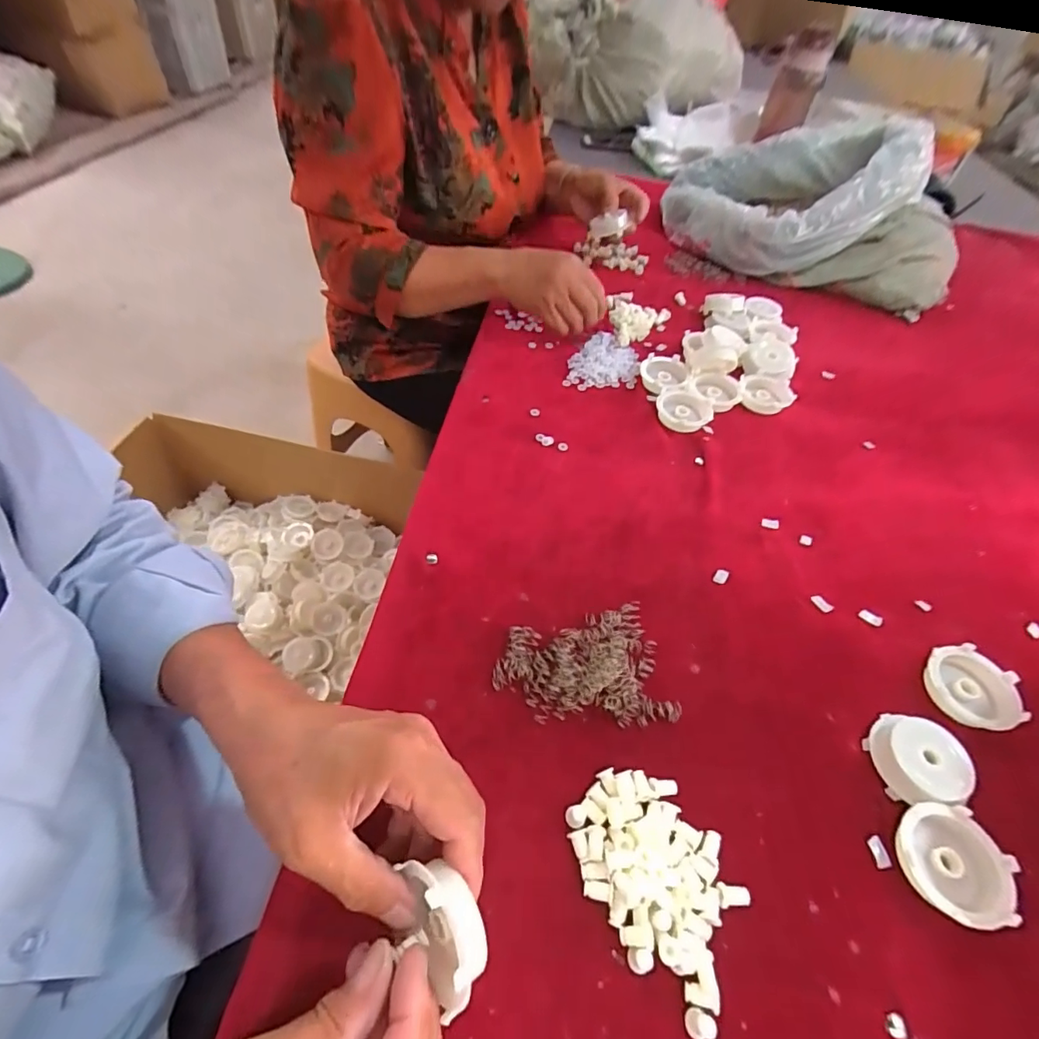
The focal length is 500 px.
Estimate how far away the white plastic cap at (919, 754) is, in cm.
32.5
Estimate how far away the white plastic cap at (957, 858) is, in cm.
29.3
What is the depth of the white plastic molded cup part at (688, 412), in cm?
54.3
